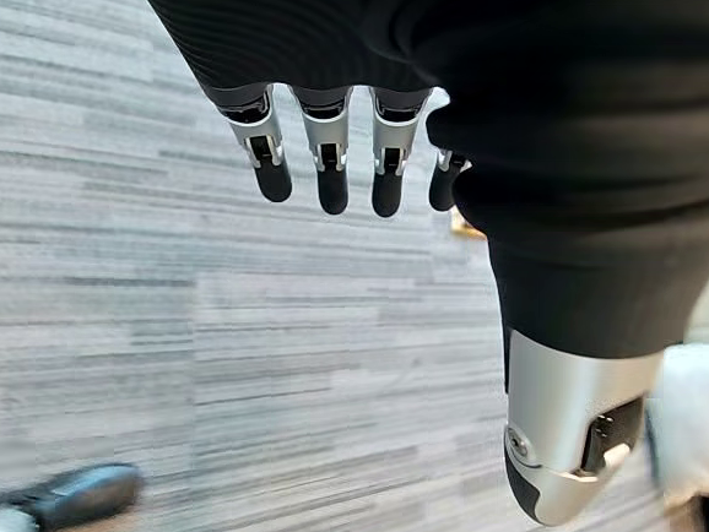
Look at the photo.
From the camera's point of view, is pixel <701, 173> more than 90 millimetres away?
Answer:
no
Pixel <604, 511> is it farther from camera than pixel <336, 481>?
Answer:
yes
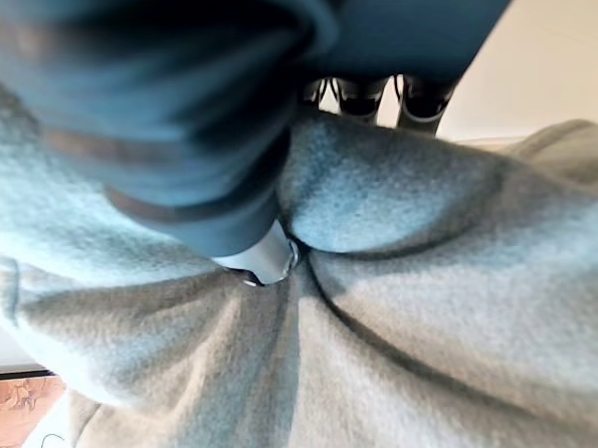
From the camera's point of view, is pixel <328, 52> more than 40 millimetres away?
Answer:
yes
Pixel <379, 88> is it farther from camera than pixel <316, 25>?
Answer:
yes
